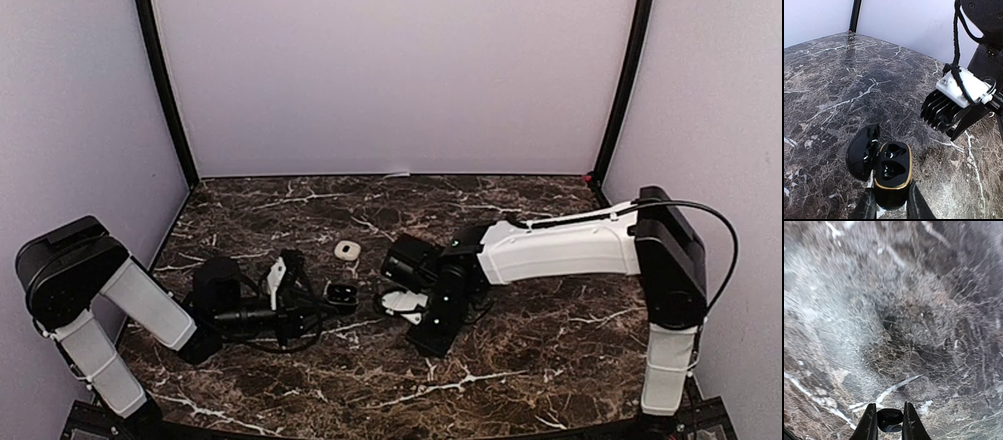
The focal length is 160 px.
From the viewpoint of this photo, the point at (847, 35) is 65 cm away.
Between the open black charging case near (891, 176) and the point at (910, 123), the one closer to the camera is the open black charging case near (891, 176).
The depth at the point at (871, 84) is 35 cm.
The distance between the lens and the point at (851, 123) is 24 cm.
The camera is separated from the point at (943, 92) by 13 cm.
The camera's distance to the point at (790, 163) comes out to 16 cm.
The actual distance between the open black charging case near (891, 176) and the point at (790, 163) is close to 15 cm.
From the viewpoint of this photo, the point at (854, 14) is 72 cm away.
